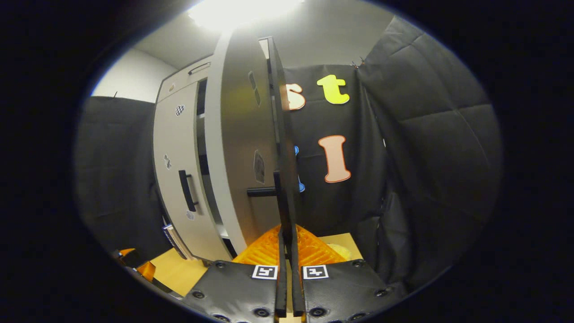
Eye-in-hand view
I'd like to know the distance between the point at (362, 249) and the point at (336, 106). (in meters)
Answer:
1.14
Looking at this photo, what's the depth of the point at (322, 59)? (in meters)
Answer:
0.81
depth from camera for the point at (336, 106)
(in meters)
Answer:
0.80
What is the depth value of the point at (392, 158)? (in meters)
Answer:
0.66
